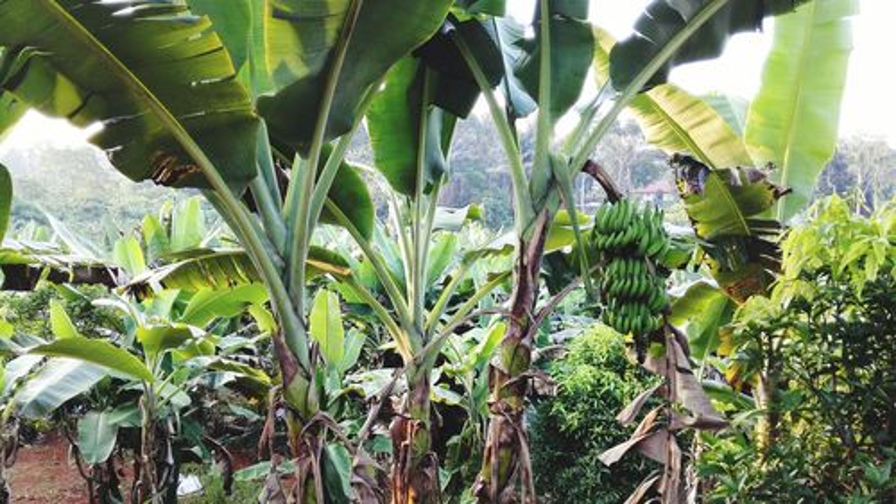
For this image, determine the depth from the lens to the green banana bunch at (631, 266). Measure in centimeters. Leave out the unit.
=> 387.5
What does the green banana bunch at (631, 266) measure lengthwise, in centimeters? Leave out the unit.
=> 63.3
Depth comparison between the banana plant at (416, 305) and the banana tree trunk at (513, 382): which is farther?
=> banana plant
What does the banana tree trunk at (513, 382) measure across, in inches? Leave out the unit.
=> 6.7
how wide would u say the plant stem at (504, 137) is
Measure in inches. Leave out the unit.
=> 2.4
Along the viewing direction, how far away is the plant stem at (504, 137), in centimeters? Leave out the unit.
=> 422.2
